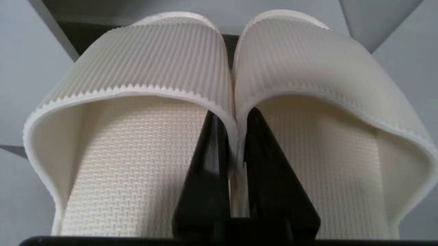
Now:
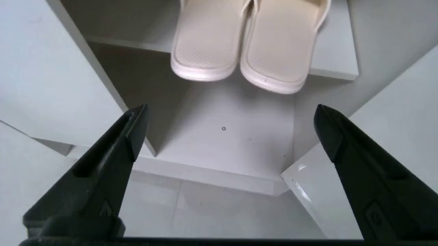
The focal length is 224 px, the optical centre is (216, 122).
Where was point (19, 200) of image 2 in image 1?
out of view
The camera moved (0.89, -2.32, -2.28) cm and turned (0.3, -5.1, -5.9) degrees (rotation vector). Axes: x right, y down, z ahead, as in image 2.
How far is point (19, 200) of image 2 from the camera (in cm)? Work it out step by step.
Same point in image 1: out of view, so can't triangulate
Estimated depth ≈ 58.7 cm
